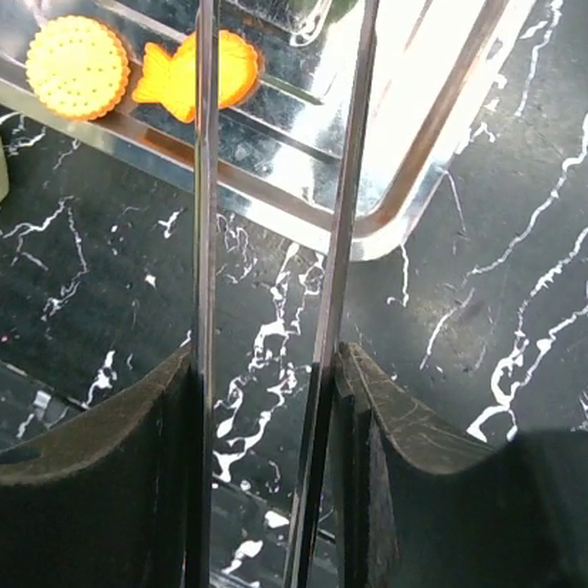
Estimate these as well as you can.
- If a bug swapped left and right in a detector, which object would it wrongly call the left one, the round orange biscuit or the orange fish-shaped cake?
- the orange fish-shaped cake
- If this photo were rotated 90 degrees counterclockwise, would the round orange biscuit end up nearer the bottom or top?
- bottom
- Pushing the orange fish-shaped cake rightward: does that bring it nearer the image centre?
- yes
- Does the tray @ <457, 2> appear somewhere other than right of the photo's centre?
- no
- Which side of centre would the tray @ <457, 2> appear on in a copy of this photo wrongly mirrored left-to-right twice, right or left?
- right
